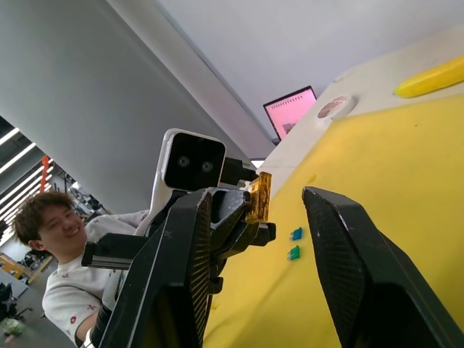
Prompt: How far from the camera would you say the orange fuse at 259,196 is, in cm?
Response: 11.1

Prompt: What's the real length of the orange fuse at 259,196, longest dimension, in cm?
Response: 1.9

